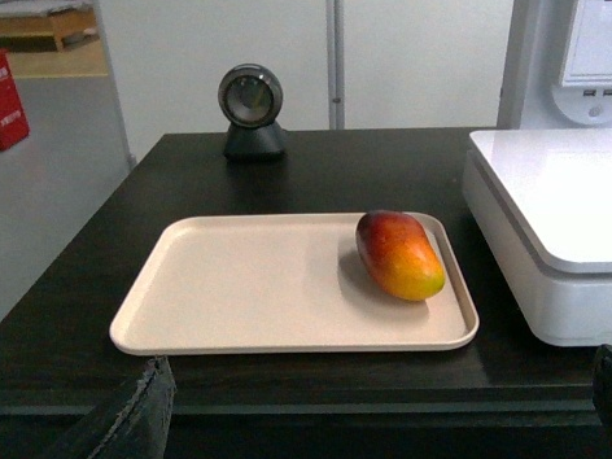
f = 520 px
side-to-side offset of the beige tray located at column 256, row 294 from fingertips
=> left by 8.0 centimetres
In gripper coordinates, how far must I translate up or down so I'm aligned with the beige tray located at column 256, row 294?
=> down by 21.4 centimetres
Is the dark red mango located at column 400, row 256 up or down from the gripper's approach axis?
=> down
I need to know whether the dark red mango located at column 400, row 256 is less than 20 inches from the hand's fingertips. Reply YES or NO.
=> YES
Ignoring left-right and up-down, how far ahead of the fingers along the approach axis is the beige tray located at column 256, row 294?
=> 32.0 centimetres
